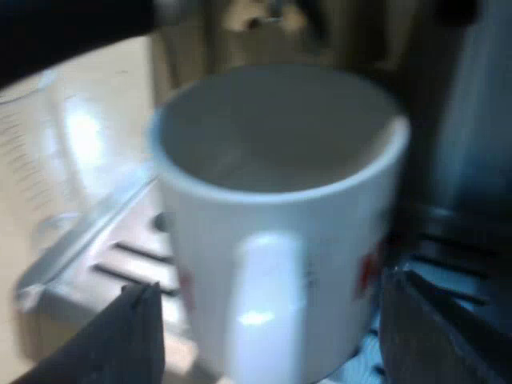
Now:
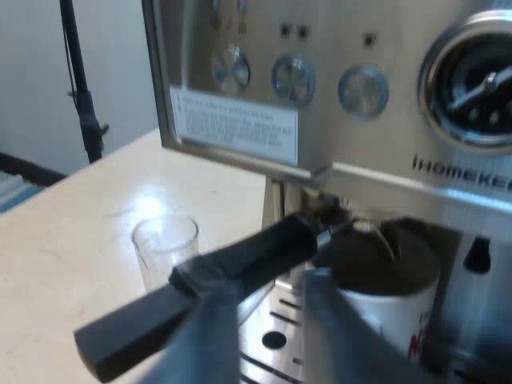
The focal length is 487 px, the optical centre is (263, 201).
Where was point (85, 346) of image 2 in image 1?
out of view
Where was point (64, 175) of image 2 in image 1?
out of view
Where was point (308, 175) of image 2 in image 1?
out of view
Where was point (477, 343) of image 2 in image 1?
[457, 195]
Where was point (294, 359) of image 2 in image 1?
hidden
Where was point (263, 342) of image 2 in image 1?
[161, 229]
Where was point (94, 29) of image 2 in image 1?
out of view
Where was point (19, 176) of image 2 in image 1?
out of view
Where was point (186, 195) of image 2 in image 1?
[86, 78]
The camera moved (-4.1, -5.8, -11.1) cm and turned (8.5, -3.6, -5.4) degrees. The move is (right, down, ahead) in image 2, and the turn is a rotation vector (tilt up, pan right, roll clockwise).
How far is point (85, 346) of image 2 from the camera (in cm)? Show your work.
Match in image 1: out of view, so can't triangulate
Estimated depth ≈ 19.0 cm
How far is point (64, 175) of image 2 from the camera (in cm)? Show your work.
Match in image 1: out of view, so can't triangulate
Estimated depth ≈ 200.0 cm
